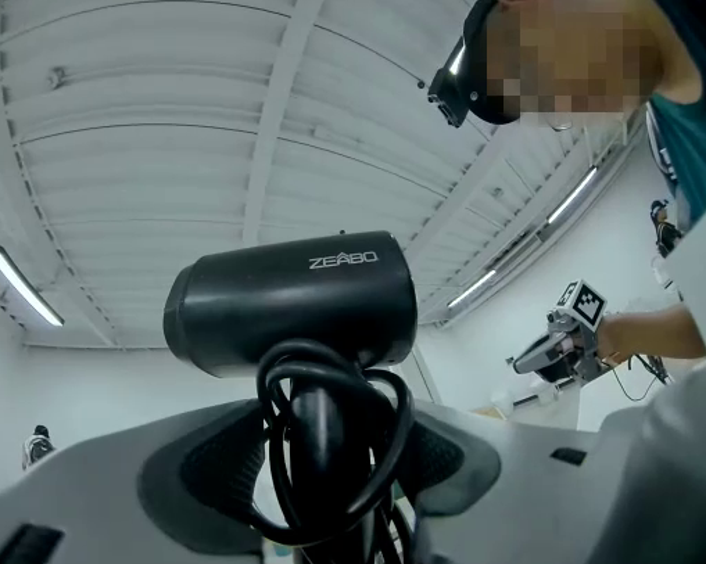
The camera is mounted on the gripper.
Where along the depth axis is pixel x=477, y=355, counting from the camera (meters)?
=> 4.84
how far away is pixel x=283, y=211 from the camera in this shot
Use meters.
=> 1.67
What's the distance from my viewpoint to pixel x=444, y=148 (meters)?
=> 1.69
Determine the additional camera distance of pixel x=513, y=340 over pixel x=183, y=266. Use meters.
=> 2.53
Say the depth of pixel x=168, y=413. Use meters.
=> 1.81
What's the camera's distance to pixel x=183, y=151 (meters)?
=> 0.98
